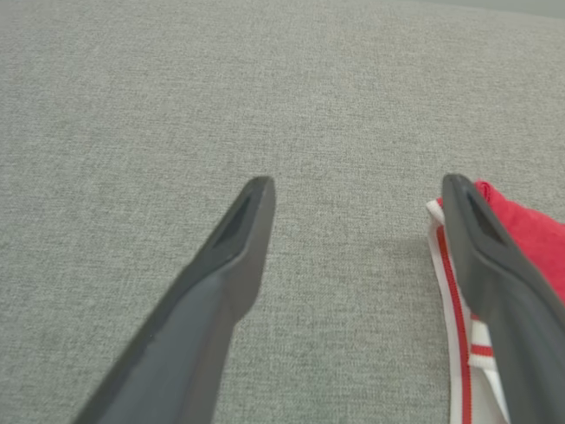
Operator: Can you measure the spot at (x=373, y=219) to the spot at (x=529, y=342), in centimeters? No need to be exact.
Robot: 15 centimeters
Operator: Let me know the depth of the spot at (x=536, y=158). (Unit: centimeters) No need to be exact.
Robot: 23 centimeters
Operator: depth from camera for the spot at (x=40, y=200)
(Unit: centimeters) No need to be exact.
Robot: 22 centimeters
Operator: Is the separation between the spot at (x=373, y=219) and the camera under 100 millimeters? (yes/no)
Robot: no
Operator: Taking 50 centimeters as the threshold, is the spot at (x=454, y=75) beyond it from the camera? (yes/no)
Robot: no
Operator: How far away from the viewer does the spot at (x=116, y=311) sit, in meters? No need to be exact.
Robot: 0.19 meters
